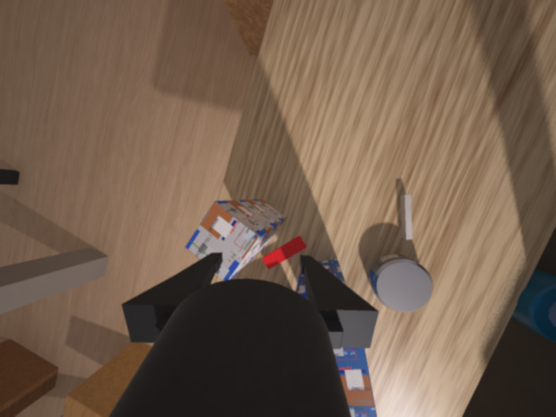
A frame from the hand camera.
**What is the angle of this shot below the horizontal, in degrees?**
78

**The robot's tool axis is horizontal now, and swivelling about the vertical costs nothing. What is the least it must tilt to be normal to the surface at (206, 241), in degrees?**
90

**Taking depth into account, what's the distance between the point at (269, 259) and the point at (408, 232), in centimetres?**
24

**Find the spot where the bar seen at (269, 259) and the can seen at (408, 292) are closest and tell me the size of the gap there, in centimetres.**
11

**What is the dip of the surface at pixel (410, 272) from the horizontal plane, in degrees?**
0

